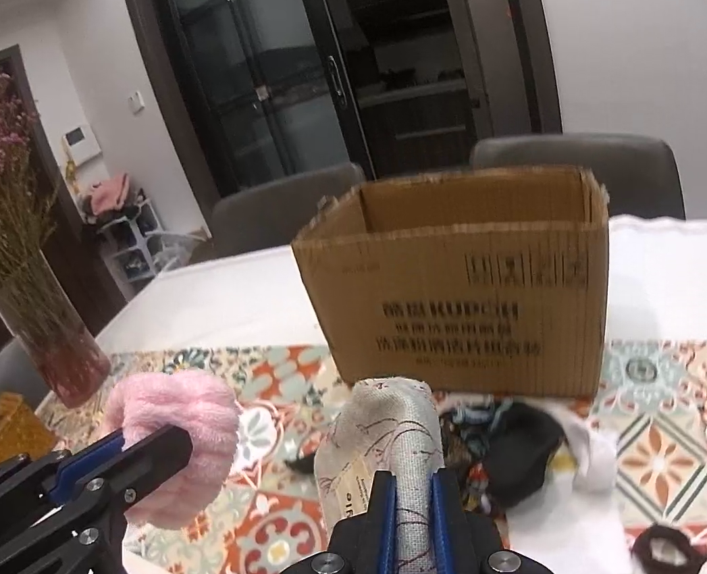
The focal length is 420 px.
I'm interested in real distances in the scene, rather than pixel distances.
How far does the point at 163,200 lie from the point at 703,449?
2.180 m

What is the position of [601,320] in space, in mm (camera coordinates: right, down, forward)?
(168, 17, 248)

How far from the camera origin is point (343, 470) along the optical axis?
5.37 inches

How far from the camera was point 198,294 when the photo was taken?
0.750 metres

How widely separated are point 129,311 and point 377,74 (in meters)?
3.320

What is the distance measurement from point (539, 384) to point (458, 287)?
106 mm

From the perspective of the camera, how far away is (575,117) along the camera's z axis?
1154 millimetres

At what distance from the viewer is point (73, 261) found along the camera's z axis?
1.776 metres

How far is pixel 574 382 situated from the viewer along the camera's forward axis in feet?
0.923

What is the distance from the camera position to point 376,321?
0.330m

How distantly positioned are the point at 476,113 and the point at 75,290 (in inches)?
78.87

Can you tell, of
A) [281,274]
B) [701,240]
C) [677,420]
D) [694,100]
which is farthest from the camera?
[694,100]

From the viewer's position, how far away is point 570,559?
185 millimetres

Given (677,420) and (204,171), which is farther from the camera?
(204,171)

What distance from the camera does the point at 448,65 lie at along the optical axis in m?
3.142

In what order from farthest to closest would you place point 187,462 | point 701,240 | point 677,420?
point 701,240 → point 677,420 → point 187,462

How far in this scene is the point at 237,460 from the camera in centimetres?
35.7

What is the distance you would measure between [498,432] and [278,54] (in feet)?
5.467

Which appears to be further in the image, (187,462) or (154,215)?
(154,215)

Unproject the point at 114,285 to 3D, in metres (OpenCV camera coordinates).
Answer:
(-1.289, -0.068, 1.987)

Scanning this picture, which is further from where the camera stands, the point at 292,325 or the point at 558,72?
the point at 558,72

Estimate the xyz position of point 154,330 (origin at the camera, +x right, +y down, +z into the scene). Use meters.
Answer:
(-0.358, 0.062, 0.687)

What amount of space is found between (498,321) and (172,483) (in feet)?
0.758
